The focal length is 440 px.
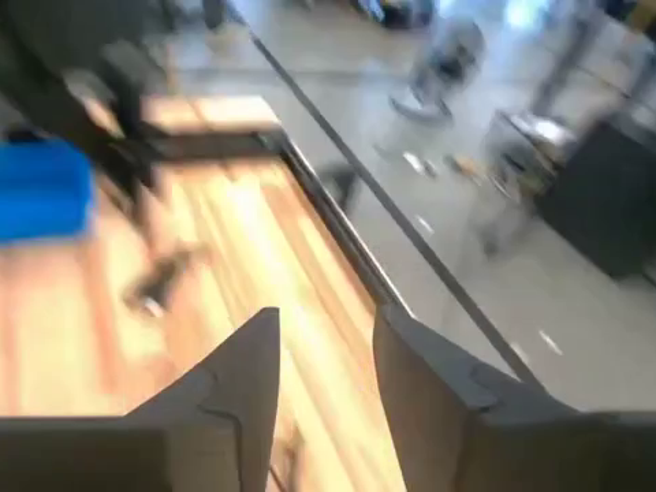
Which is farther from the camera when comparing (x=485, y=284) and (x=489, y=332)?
(x=485, y=284)

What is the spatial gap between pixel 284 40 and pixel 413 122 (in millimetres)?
1312

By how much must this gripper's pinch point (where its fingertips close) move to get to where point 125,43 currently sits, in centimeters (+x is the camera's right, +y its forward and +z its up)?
(-10.0, 10.0, 11.9)

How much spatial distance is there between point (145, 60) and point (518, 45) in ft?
17.346

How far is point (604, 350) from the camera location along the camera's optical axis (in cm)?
187.3

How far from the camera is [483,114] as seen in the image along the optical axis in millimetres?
3326

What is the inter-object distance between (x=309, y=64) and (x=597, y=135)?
6.350ft

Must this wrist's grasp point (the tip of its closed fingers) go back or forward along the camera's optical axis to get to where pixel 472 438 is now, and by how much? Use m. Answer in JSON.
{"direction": "back", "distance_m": 0.046}

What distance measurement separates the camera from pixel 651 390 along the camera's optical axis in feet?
5.837

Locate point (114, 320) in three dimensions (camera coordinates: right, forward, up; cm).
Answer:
(-21.9, 43.5, -7.6)

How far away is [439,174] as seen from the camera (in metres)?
2.552

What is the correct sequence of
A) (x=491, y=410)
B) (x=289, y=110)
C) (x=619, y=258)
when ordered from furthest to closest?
(x=289, y=110)
(x=619, y=258)
(x=491, y=410)

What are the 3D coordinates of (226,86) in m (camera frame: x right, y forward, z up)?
(-0.632, 2.693, 0.983)

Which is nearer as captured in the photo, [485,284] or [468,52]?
[485,284]

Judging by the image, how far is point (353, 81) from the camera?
3191mm

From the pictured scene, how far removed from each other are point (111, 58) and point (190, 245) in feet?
1.139

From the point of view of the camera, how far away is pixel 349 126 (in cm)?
270.8

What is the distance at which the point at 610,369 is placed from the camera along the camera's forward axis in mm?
1804

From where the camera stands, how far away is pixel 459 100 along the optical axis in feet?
11.126

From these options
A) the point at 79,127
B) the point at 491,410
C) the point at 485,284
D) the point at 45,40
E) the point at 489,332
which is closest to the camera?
the point at 491,410

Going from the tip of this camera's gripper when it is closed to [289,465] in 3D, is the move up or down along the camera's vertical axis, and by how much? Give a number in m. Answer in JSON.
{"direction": "down", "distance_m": 0.174}

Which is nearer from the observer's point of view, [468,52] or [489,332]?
[489,332]

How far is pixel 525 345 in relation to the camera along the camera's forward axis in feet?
5.826

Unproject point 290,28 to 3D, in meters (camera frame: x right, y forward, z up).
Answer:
(-0.318, 3.666, 1.810)

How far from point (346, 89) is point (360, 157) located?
33.01 inches

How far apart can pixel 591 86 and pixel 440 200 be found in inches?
97.32

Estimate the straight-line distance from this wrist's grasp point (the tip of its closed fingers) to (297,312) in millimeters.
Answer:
407
